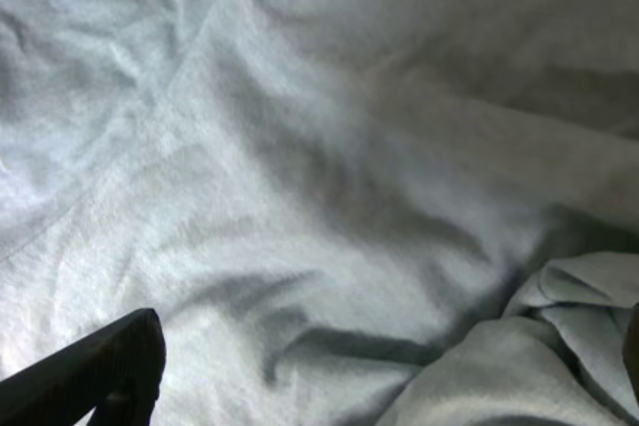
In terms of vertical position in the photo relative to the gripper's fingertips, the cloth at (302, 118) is further up.
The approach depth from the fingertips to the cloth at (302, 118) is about 91 millimetres.
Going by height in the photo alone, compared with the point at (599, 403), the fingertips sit higher.
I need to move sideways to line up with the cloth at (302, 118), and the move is 32 millimetres left.
